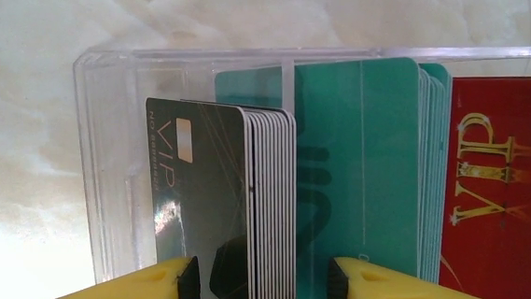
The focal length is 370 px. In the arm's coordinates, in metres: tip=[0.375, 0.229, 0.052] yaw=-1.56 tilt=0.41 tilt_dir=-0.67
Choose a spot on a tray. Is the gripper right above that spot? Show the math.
Tray: at (104, 142)
Spot straight below the gripper: (264, 275)
Offset right in the image ≈ -0.043 m
Offset up in the image ≈ 0.029 m
Image right, in the arm's axes = (cos(yaw), sin(yaw)) = (cos(-1.56), sin(-1.56)) = (0.011, -1.000)
Image up, in the arm's axes = (-sin(yaw), cos(yaw)) = (1.000, 0.011)
Move = offset right × image right + offset up × image up = -0.043 × (0.011, -1.000) + 0.029 × (1.000, 0.011) = (0.029, 0.043) m
Target = tip + move = (0.375, 0.229) + (0.029, 0.043) = (0.404, 0.272) m
Distance to move = √(0.029² + 0.043²) = 0.052 m
Lined up (within 0.02 m)? 0.052 ≥ 0.02, so no
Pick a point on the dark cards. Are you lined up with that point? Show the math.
Dark cards: at (206, 189)
Spot straight below the gripper: (264, 275)
Offset right in the image ≈ -0.015 m
Offset up in the image ≈ 0.023 m
Image right, in the arm's axes = (cos(yaw), sin(yaw)) = (cos(-1.56), sin(-1.56)) = (0.011, -1.000)
Image up, in the arm's axes = (-sin(yaw), cos(yaw)) = (1.000, 0.011)
Move = offset right × image right + offset up × image up = -0.015 × (0.011, -1.000) + 0.023 × (1.000, 0.011) = (0.023, 0.015) m
Target = tip + move = (0.375, 0.229) + (0.023, 0.015) = (0.398, 0.244) m
Distance to move = √(0.023² + 0.015²) = 0.027 m
Lined up (within 0.02 m)? 0.027 ≥ 0.02, so no
